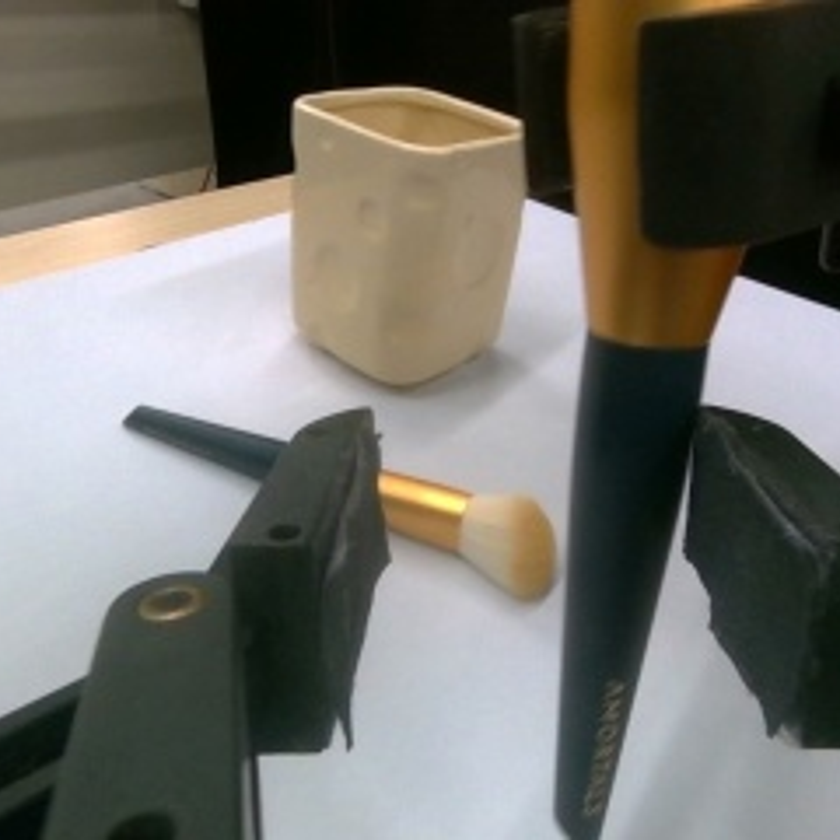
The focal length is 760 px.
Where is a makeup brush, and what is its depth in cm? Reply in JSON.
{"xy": [484, 526], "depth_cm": 24.3}
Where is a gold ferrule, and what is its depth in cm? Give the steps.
Position in the image: (421, 505)
Endpoints: (412, 537), (427, 483)
Size in pixels = √((427 − 412)² + (537 − 483)²) = 56 px
Real size ≈ 1.9 cm
Depth = focal length × real size / size in pixels = 760 × 1.9 / 56 = 25.8 cm
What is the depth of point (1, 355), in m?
0.32
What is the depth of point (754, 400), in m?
0.37
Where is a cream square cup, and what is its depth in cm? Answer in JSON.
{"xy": [407, 183], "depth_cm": 27.8}
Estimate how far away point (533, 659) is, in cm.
22.8
